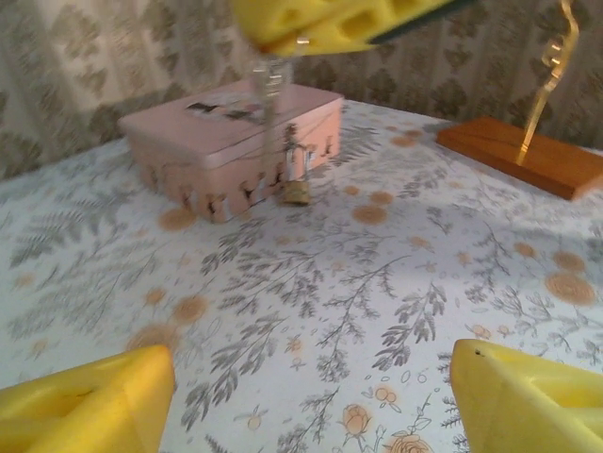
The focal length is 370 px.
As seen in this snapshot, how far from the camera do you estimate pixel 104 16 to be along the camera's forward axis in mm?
544

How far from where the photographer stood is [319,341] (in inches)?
11.25

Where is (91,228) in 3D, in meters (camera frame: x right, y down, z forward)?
(-0.238, 0.002, 0.408)

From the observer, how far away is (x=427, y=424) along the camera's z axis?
0.23 metres

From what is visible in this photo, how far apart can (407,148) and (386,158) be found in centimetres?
5.0

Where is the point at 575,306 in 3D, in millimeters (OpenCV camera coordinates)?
(230, 67, 309)

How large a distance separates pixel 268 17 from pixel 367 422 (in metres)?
0.23

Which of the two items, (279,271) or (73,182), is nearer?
(279,271)

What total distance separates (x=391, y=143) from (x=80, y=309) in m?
0.47

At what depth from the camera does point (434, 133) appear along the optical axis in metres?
0.61

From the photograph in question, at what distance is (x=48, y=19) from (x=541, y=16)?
27.98 inches

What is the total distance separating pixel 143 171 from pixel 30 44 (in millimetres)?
234

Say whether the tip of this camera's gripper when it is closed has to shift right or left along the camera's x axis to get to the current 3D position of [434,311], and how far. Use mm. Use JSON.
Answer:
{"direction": "right", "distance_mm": 107}

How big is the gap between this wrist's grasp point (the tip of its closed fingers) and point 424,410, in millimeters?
187

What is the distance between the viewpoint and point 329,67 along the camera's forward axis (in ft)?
2.66

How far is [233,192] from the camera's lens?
40.3cm

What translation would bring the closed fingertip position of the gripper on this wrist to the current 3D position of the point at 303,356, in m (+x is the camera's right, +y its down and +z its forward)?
(-0.002, 0.062, 0.181)

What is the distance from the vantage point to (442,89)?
69.1 cm

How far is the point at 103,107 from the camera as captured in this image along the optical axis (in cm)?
58.4

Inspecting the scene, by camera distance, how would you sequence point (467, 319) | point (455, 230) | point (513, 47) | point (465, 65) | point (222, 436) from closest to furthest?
point (222, 436) → point (467, 319) → point (455, 230) → point (513, 47) → point (465, 65)

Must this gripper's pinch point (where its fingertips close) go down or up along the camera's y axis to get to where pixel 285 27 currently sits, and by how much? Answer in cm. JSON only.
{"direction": "up", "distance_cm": 8.6}

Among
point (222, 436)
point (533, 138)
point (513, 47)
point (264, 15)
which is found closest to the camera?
point (264, 15)

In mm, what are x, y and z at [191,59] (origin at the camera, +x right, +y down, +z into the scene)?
(-214, -316, 690)

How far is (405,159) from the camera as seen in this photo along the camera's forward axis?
0.53 metres

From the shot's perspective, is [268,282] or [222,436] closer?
[222,436]

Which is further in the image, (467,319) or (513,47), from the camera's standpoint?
(513,47)

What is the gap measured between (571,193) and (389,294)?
285 millimetres
